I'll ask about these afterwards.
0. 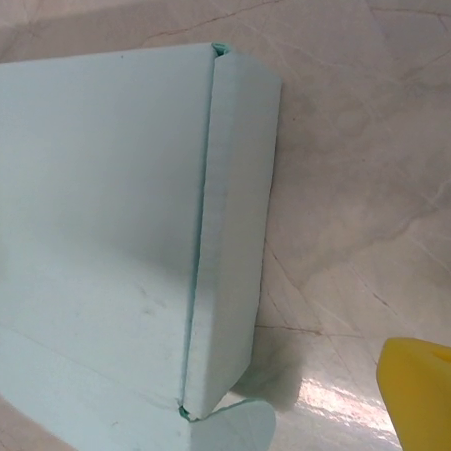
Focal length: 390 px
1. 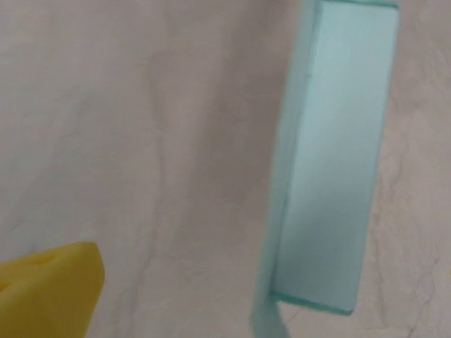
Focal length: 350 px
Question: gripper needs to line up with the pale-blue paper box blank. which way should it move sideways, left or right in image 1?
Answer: right

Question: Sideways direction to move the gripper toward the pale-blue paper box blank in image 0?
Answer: left

